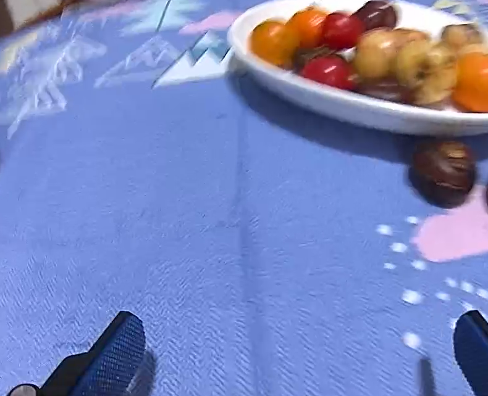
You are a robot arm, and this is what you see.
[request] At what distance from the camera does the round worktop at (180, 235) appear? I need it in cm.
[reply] 18.0 centimeters
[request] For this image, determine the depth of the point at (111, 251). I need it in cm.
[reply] 17.6 centimeters
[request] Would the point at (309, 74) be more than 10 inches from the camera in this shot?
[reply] nope
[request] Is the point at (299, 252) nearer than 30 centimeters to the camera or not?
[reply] yep
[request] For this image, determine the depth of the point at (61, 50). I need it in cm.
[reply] 38.5 centimeters
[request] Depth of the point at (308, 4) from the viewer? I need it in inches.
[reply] 13.6 inches
